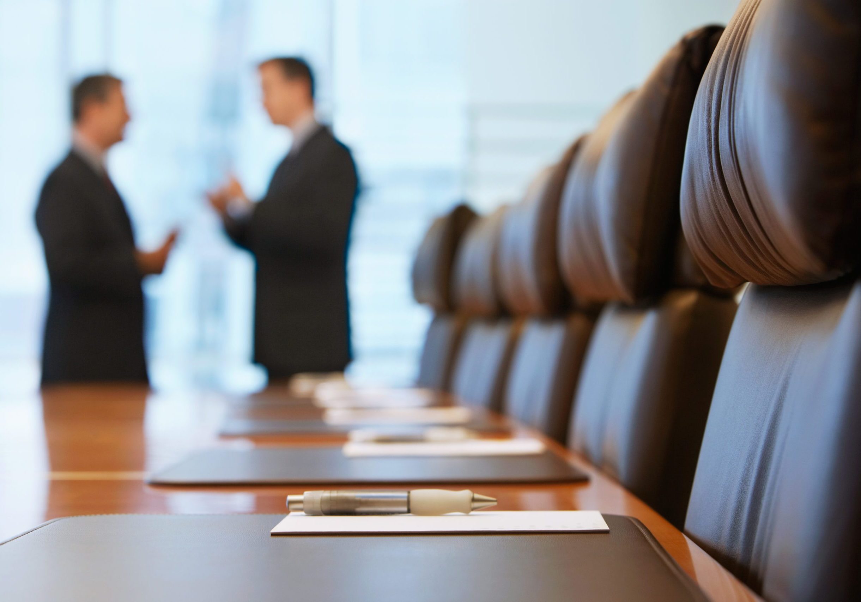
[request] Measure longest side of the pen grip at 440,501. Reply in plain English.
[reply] The length of the pen grip at 440,501 is about 0.05 m.
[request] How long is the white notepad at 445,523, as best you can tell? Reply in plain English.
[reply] The longest side of the white notepad at 445,523 is approximately 0.24 m.
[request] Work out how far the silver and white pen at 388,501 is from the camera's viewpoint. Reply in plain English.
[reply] Along the camera's viewing axis, the silver and white pen at 388,501 is 0.98 m out.
